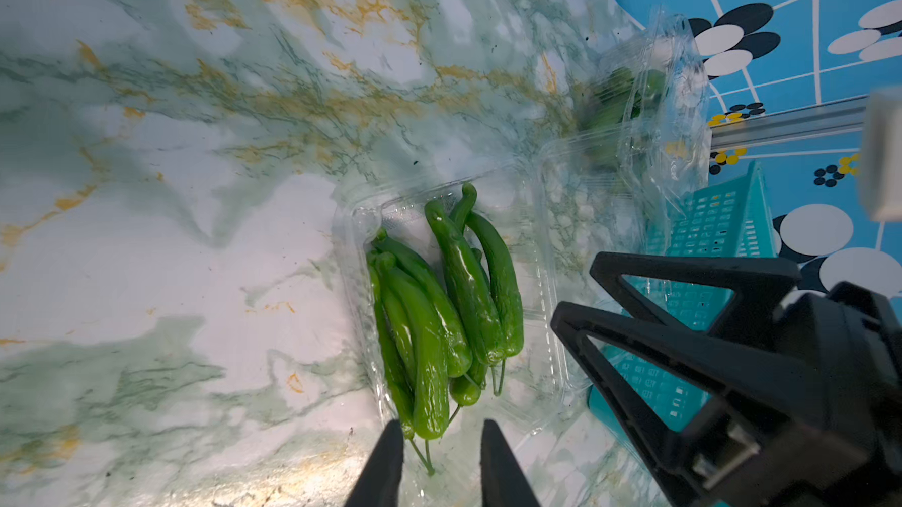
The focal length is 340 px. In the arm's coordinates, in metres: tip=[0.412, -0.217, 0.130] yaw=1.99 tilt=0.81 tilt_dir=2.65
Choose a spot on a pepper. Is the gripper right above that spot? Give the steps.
Pepper: at (464, 274)
Spot straight below the gripper: (300, 346)
Offset right in the picture ≈ 0.089 m
Offset up in the picture ≈ 0.034 m
Picture right, in the arm's axes = (cos(yaw), sin(yaw)) = (cos(1.99), sin(1.99)) = (-0.407, 0.913)
Picture up, in the arm's axes = (-sin(yaw), cos(yaw)) = (-0.913, -0.407)
Move = offset right × picture right + offset up × picture up = 0.089 × (-0.407, 0.913) + 0.034 × (-0.913, -0.407) = (-0.067, 0.067) m
New position = tip + move = (0.412, -0.217) + (-0.067, 0.067) = (0.345, -0.150) m
Distance to move = √((-0.067)² + 0.067²) = 0.095 m
Lined up (within 0.02 m)? 0.095 ≥ 0.02, so no
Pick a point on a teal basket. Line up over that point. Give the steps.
Teal basket: at (722, 226)
Spot straight below the gripper: (300, 346)
Offset right in the picture ≈ 0.404 m
Offset up in the picture ≈ 0.067 m
Picture right, in the arm's axes = (cos(yaw), sin(yaw)) = (cos(1.99), sin(1.99)) = (-0.407, 0.913)
Picture up, in the arm's axes = (-sin(yaw), cos(yaw)) = (-0.913, -0.407)
Move = offset right × picture right + offset up × picture up = 0.404 × (-0.407, 0.913) + 0.067 × (-0.913, -0.407) = (-0.226, 0.342) m
New position = tip + move = (0.412, -0.217) + (-0.226, 0.342) = (0.186, 0.125) m
Distance to move = √((-0.226)² + 0.342²) = 0.410 m
Lined up to begin with (within 0.02 m)? 0.410 ≥ 0.02, so no
